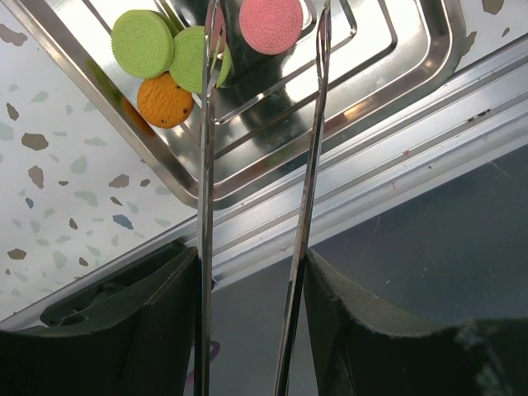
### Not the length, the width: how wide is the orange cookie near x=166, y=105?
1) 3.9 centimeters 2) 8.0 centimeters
1

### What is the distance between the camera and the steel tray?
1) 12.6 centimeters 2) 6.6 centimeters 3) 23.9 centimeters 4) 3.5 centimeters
3

